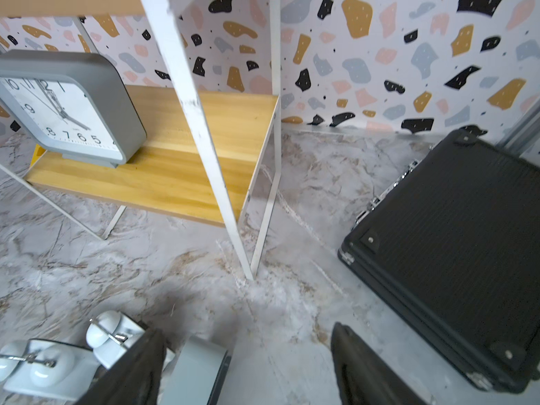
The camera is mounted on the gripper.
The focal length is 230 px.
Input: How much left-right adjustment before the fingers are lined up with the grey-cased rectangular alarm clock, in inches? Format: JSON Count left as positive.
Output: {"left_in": 7}
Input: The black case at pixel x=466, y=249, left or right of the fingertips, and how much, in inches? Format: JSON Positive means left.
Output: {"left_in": -10}
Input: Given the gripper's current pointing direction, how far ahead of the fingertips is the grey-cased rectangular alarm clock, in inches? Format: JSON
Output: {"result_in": 7}
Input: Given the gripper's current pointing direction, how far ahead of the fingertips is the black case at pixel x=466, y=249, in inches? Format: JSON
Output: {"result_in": 7}
